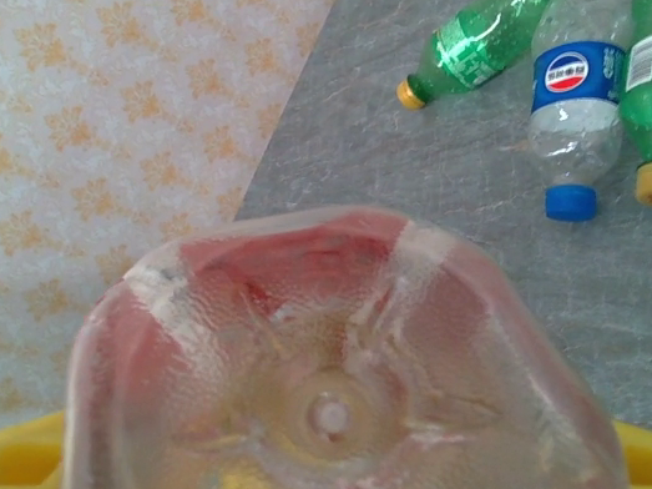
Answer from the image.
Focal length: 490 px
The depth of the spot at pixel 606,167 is 312 mm.
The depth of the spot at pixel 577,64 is 308 mm.
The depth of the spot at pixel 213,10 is 649 mm.
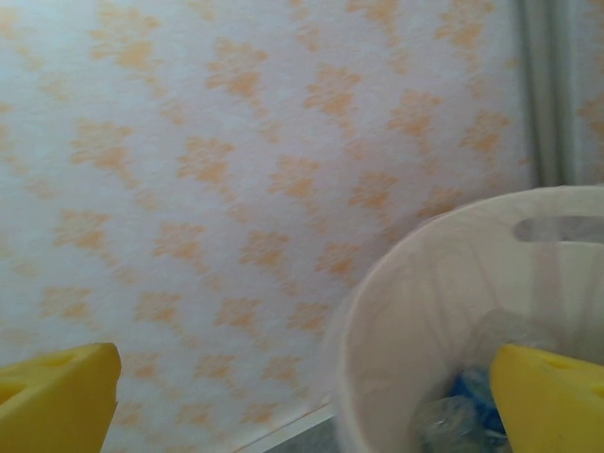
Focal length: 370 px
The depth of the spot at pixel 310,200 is 411 mm.
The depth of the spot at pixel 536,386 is 77 mm.
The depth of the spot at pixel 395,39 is 349 mm.
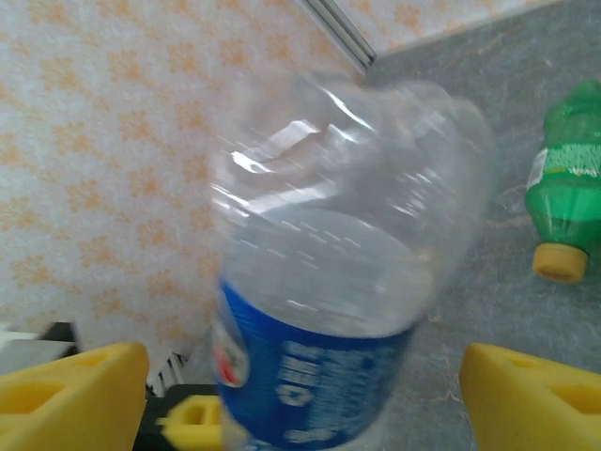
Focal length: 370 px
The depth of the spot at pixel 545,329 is 269 mm.
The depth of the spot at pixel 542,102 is 376 mm.
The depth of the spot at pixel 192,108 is 646 mm.
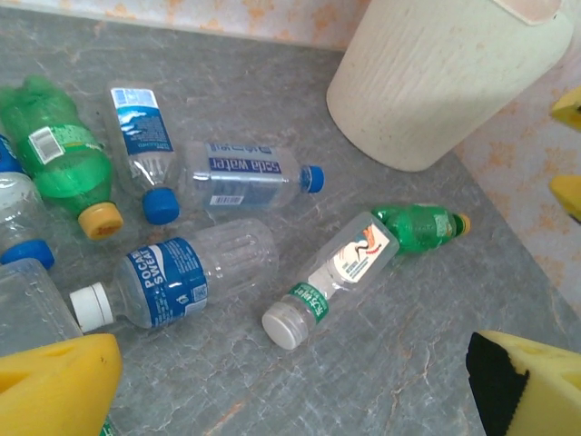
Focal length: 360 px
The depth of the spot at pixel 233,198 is 362 mm.
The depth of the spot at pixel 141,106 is 348 mm.
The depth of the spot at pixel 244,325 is 326 mm.
